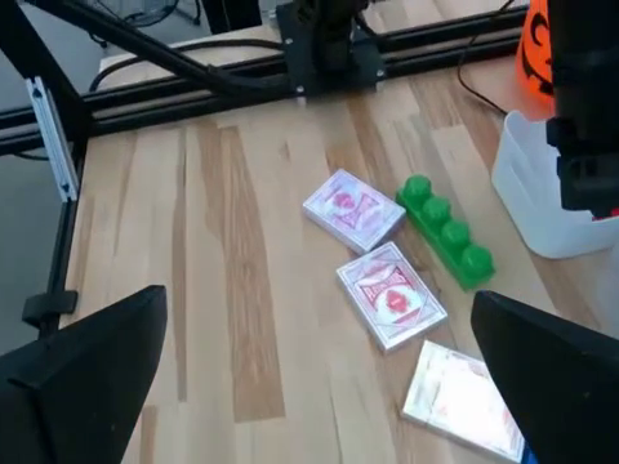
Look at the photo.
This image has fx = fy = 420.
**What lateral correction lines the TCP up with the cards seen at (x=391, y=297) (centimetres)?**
9.0 centimetres to the right

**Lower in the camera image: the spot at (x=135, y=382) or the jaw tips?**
The spot at (x=135, y=382)

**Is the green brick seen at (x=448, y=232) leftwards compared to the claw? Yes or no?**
No

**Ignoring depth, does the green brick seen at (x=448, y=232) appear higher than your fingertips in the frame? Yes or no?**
Yes

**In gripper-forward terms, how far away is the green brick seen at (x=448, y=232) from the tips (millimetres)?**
~283 millimetres

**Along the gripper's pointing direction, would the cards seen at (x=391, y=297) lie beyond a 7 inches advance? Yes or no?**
Yes

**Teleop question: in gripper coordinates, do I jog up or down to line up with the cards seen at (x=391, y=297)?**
Down

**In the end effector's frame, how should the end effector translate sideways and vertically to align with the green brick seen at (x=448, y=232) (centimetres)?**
14.8 centimetres to the right and 8.5 centimetres down

